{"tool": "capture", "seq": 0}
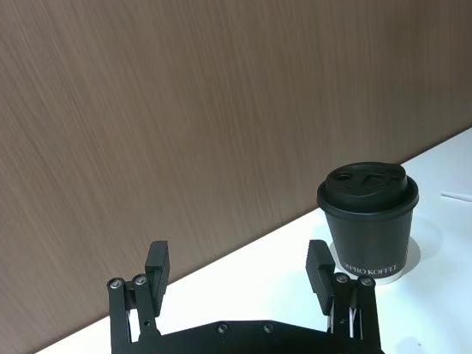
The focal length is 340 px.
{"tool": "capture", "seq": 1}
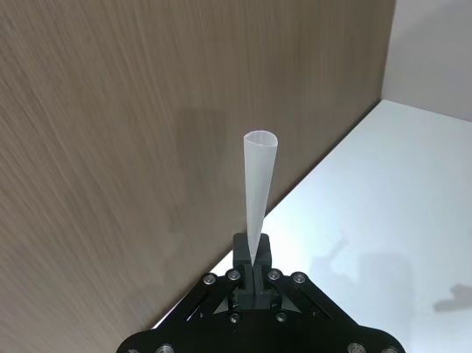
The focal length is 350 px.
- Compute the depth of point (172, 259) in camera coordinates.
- Approx. 38.1 cm
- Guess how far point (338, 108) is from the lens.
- Approx. 55.0 cm
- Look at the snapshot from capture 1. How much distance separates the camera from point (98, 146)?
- Approx. 25.9 cm
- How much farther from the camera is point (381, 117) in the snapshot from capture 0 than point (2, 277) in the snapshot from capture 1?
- 26.1 cm
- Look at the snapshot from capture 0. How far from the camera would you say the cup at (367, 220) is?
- Approx. 29.5 cm
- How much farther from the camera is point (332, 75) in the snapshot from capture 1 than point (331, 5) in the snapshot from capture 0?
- 7.6 cm
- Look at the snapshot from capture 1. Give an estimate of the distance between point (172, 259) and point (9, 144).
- Approx. 21.4 cm
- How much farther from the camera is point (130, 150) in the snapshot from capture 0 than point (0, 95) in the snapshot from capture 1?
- 15.8 cm
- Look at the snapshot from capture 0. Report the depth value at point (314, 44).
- Approx. 41.9 cm
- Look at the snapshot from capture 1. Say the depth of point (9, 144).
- Approx. 21.2 cm
